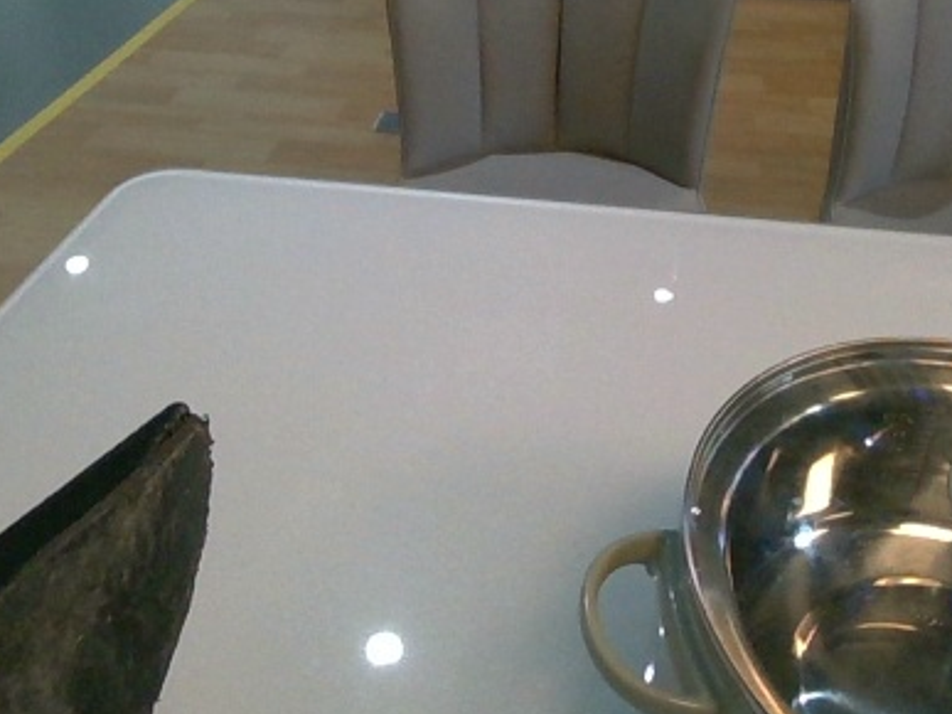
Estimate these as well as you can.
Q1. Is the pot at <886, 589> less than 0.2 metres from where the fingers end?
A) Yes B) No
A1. B

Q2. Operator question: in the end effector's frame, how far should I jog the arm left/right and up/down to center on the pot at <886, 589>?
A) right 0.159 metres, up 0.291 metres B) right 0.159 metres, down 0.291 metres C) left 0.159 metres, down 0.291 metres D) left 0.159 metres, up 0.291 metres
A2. B

